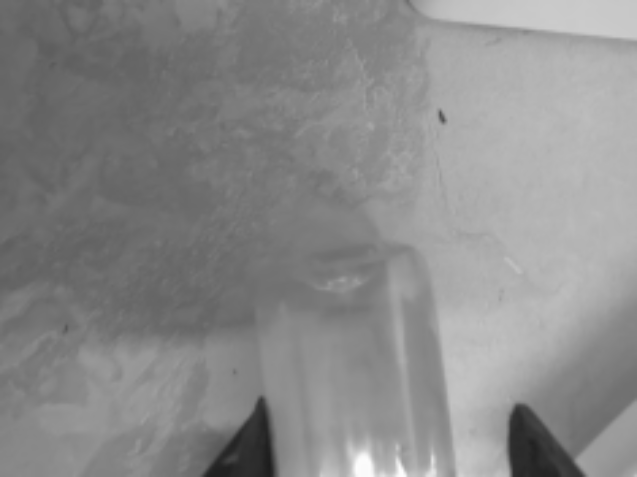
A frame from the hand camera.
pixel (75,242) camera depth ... 15.6 cm.
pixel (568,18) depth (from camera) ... 12.6 cm.
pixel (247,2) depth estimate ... 14.9 cm.
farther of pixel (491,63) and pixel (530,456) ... Pixel (491,63).
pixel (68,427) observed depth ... 15.8 cm.
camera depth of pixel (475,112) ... 14.5 cm.
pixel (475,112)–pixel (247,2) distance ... 9.4 cm.
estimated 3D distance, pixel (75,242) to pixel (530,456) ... 15.1 cm.
